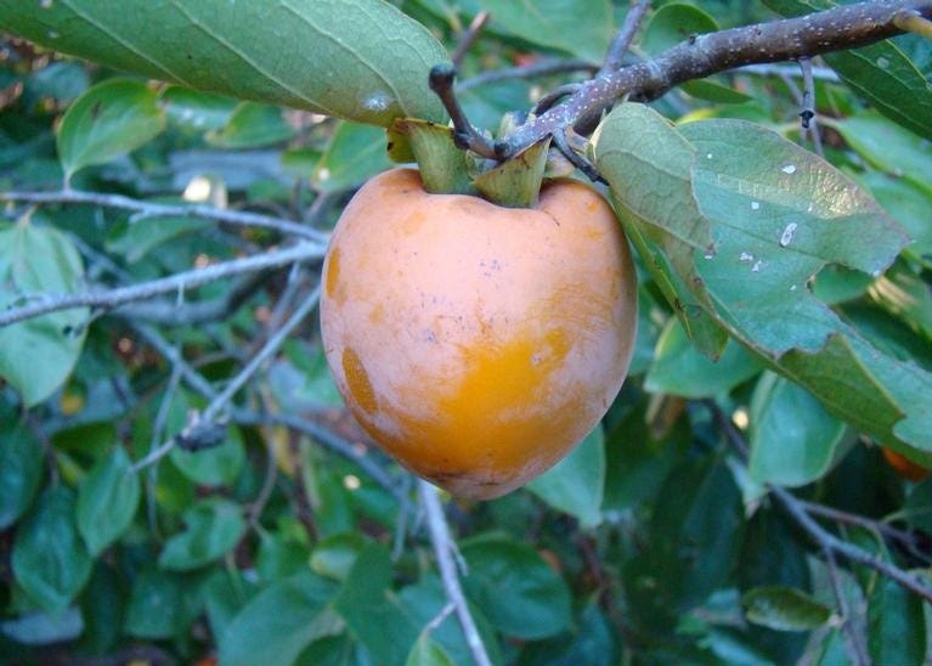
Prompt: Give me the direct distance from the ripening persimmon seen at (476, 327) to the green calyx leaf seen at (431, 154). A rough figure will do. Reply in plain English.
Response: Straight line: 4 centimetres.

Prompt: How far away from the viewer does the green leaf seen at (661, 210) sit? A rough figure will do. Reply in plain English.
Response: Approximately 28 centimetres.

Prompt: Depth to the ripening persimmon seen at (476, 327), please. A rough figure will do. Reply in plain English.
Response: 28 centimetres.

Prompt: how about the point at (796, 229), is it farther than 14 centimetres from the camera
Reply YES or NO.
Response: YES

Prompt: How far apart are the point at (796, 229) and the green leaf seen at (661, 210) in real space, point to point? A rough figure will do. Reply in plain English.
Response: 4 centimetres

